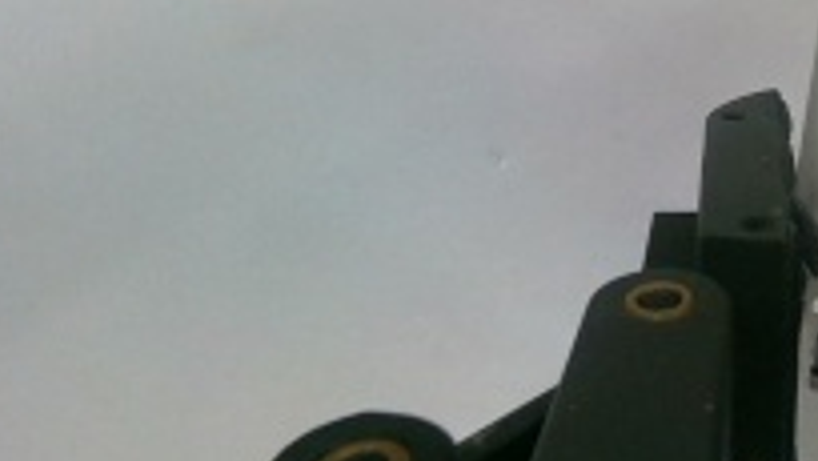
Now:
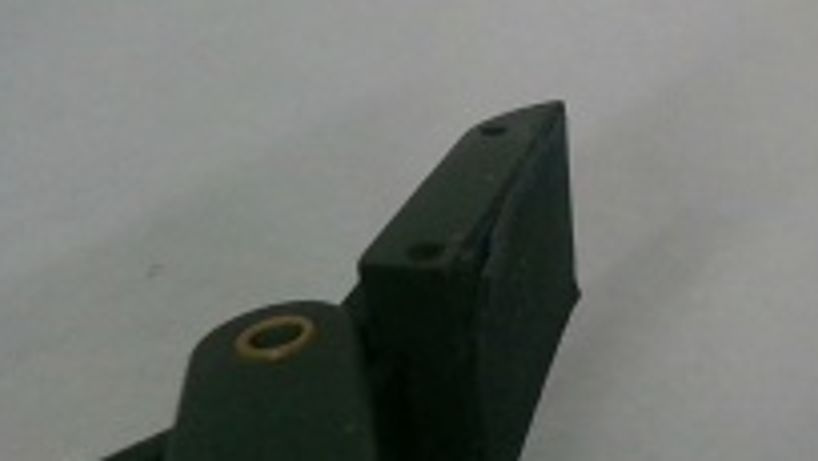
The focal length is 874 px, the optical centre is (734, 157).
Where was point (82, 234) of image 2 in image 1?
out of view
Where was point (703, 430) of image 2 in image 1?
out of view
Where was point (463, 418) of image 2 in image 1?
on the gripper
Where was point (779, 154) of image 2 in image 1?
out of view
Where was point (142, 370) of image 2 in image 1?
out of view
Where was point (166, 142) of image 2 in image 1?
out of view
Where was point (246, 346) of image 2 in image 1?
on the gripper
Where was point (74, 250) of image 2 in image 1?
out of view
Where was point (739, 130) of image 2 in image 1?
out of view
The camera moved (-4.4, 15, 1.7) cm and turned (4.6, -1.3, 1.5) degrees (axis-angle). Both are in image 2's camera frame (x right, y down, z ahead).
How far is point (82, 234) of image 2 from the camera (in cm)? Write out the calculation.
In image 1: out of view, so can't triangulate
Depth ≈ 12.5 cm
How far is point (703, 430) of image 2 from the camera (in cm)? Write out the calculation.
In image 1: out of view, so can't triangulate
Depth ≈ 14.5 cm
